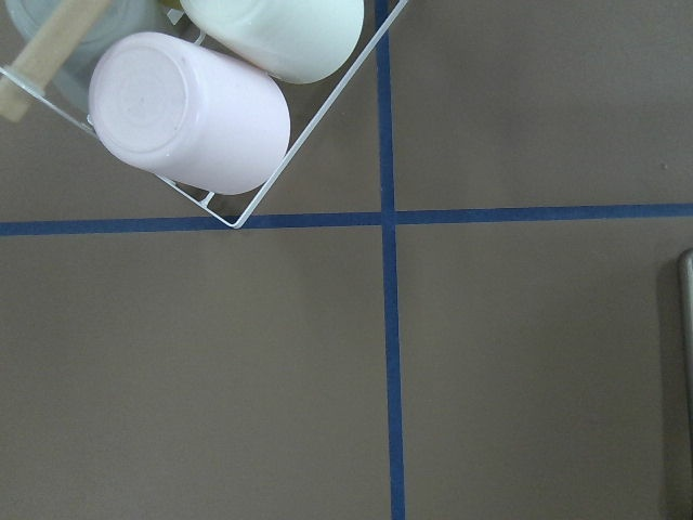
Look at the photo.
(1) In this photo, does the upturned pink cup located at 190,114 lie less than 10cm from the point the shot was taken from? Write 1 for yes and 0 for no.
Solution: 0
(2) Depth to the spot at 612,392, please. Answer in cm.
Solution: 36.5cm
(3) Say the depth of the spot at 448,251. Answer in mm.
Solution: 370mm
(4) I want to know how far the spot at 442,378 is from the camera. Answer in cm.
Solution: 36.6cm
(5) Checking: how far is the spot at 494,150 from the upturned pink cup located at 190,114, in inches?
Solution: 9.5in
